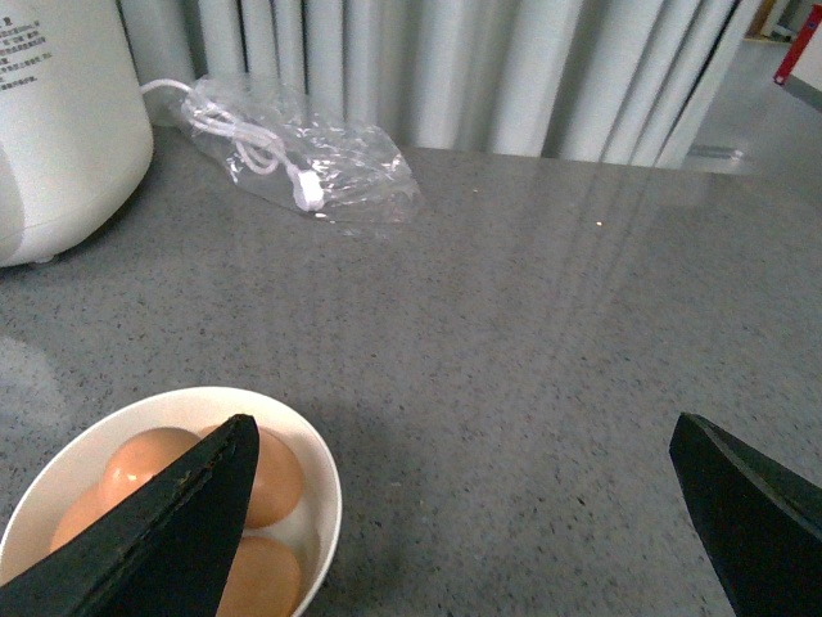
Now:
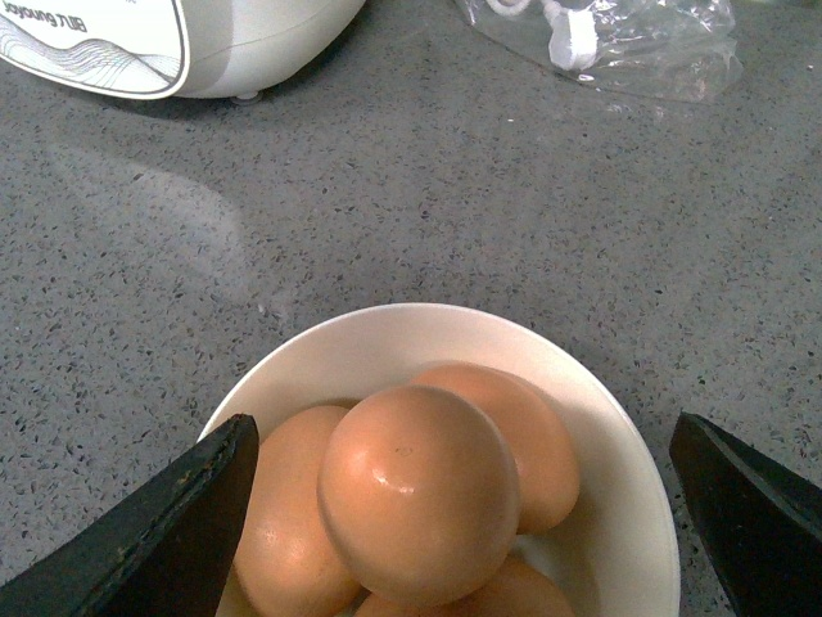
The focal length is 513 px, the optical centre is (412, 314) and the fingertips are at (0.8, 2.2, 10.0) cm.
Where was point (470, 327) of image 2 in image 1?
[221, 399]
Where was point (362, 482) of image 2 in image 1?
[119, 486]
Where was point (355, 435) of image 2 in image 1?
[114, 463]
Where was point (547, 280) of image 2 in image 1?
[295, 362]
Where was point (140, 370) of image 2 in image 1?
out of view
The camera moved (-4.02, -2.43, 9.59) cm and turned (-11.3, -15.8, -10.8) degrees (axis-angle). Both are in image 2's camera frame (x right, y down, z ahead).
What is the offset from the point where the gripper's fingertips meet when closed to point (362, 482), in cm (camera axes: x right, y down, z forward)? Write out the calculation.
In image 1: (119, 486)
Lens distortion: small
With the camera's turn undone = (119, 486) rotated by (11.3, 15.8, 10.8) degrees = (277, 330)
Parallax in y = 330 - 482 = -152 px
Pixels from centre = 330 - 314 = 16 px
Depth = (focal length * move down - pixels from centre * move ahead) / parallax = (513 * (-2.43) - 16 * 9.59) / (-152) = (-1246.59 - 153.44) / (-152) = -1400.03 / (-152) = 9.2 cm
Right of the camera = (x - centre x) * depth / focal length = (362 - 412) * 9.2 / 513 = -0.9 cm
Down from the camera = (y - centre y) * depth / focal length = (482 - 314) * 9.2 / 513 = 3.0 cm
Offset = (right, down, depth) - fingertips = (-0.9, 3.0, 9.2) - (0.8, 2.2, 10.0) = (-1.7, 0.8, -0.8) cm
Would closing now pinch that exact spot? yes
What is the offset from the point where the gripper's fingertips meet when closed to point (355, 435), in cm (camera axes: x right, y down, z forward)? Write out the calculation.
In image 1: (114, 463)
Lens distortion: small
With the camera's turn undone = (114, 463) rotated by (11.3, 15.8, 10.8) degrees = (275, 310)
Parallax in y = 310 - 435 = -125 px
Pixels from centre = 310 - 314 = -4 px
Depth = (focal length * move down - pixels from centre * move ahead) / parallax = (513 * (-2.43) - (-4) * 9.59) / (-125) = (-1246.59 - (-38.36)) / (-125) = -1208.23 / (-125) = 9.7 cm
Right of the camera = (x - centre x) * depth / focal length = (355 - 412) * 9.7 / 513 = -1.1 cm
Down from the camera = (y - centre y) * depth / focal length = (435 - 314) * 9.7 / 513 = 2.3 cm
Offset = (right, down, depth) - fingertips = (-1.1, 2.3, 9.7) - (0.8, 2.2, 10.0) = (-1.9, 0.1, -0.3) cm
Would closing now pinch that exact spot? yes
